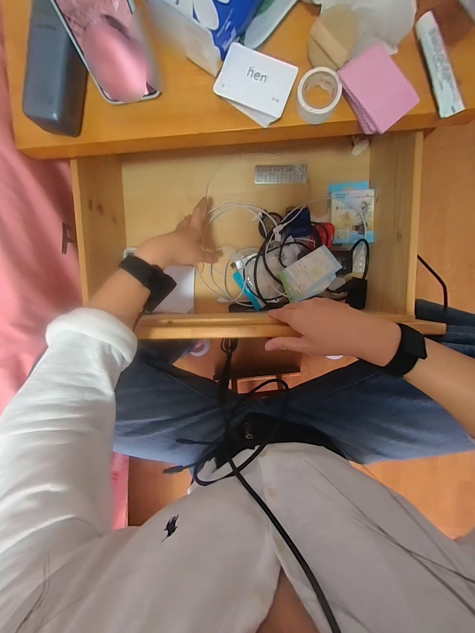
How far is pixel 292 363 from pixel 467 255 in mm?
658

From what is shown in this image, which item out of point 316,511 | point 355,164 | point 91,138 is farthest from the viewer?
point 355,164

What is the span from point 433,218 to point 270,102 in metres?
0.78

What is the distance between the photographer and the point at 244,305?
518 mm

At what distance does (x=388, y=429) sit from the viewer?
1.182 ft

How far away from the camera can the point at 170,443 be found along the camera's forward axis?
0.41 metres

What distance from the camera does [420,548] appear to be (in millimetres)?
195

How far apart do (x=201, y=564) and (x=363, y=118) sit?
509 mm

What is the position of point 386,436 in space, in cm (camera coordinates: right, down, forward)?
(23.9, 19.1, 36.2)

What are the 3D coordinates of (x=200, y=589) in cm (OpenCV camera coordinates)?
(-3.0, 22.2, 18.4)

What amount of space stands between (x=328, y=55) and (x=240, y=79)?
0.363ft

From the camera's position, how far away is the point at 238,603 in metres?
0.18

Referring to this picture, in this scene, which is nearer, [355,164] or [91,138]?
[91,138]

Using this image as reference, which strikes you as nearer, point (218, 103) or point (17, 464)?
point (17, 464)

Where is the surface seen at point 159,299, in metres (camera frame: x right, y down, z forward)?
(-0.129, -0.028, 0.375)

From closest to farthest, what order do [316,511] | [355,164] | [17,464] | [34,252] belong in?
[17,464]
[316,511]
[34,252]
[355,164]

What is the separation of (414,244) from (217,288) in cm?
36.6

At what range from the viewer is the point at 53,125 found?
30.0 cm

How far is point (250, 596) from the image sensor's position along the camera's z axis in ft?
0.60

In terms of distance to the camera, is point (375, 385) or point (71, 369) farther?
point (375, 385)

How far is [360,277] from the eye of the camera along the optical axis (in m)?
0.50

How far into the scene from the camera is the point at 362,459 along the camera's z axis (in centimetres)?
41.0

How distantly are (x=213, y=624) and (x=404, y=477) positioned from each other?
996 millimetres
